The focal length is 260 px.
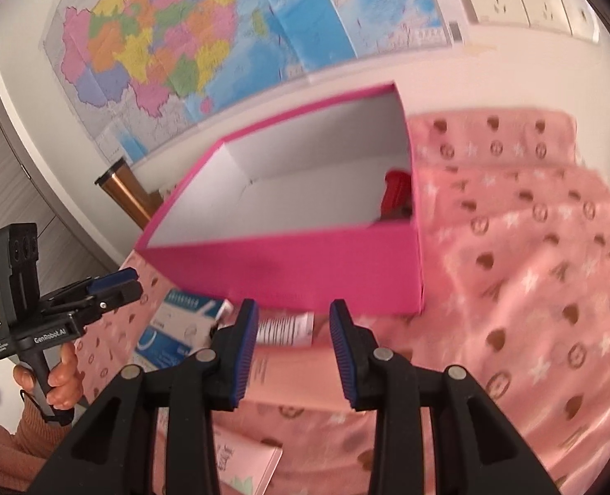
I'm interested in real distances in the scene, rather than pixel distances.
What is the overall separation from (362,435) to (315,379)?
0.056 m

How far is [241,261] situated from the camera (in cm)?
18.7

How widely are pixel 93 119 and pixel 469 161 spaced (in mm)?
890

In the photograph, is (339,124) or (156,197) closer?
(339,124)

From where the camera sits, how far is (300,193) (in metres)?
0.363

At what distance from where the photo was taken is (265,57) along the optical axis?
0.971 feet

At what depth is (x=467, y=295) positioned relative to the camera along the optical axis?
0.563ft

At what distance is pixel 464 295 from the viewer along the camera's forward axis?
173 mm

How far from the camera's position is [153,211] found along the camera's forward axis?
509 mm

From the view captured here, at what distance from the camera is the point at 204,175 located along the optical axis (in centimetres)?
35.9

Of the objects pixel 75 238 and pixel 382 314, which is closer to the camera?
pixel 382 314

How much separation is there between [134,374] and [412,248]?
13.6 cm

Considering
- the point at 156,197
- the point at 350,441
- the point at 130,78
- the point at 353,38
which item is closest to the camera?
the point at 350,441

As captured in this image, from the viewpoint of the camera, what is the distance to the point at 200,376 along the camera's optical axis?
0.066 metres

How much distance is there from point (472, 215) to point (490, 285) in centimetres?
8.3

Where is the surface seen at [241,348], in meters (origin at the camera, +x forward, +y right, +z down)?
(0.082, -0.022, 0.036)

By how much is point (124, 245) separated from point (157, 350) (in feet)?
4.043

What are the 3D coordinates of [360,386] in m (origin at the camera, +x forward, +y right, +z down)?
(0.070, 0.018, 0.043)

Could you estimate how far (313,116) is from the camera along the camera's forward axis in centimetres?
31.7

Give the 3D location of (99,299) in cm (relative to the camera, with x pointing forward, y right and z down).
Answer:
(15.2, -16.3, 4.3)

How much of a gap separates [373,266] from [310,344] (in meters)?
0.100

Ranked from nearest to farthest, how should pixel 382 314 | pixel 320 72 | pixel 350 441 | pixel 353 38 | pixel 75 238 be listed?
pixel 350 441 → pixel 382 314 → pixel 353 38 → pixel 320 72 → pixel 75 238
